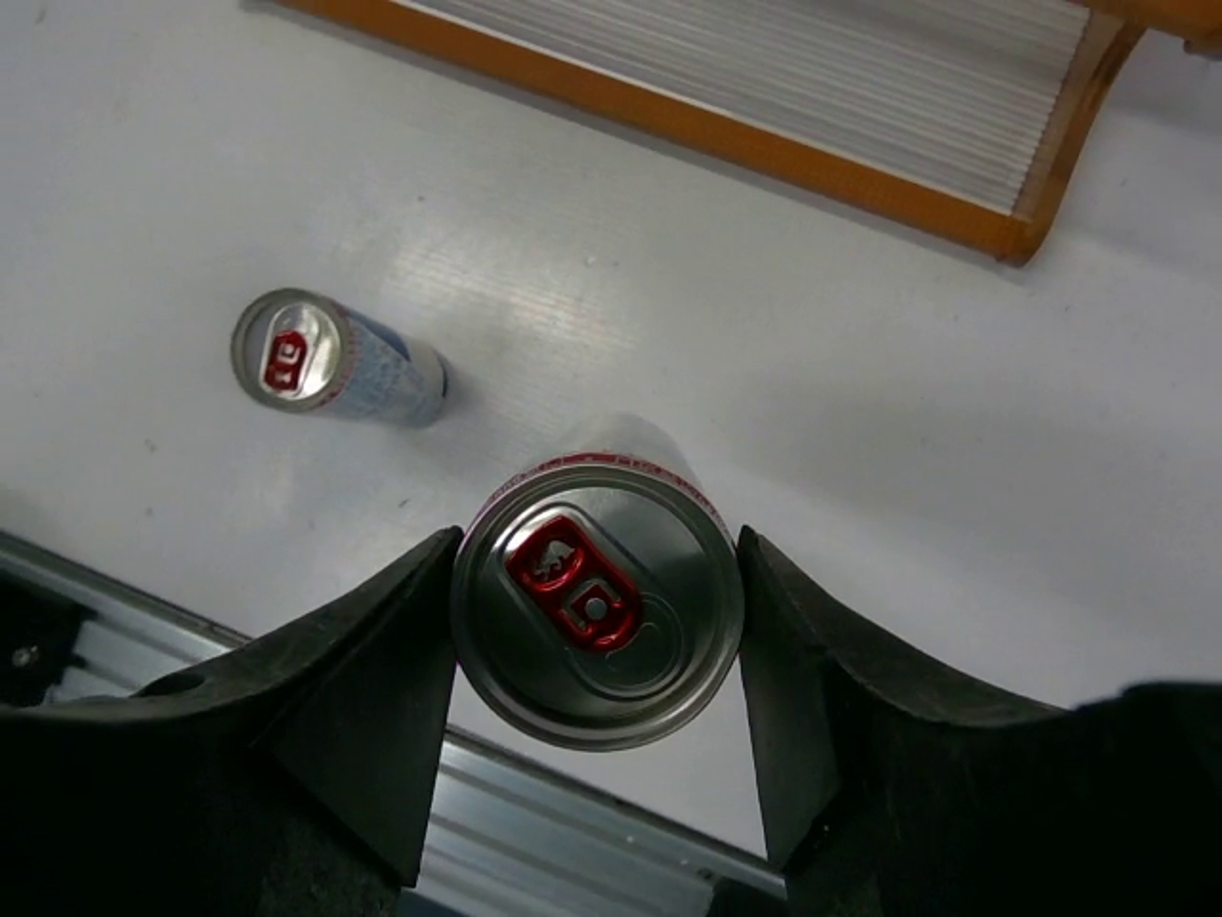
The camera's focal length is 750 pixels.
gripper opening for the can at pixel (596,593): 51 mm.
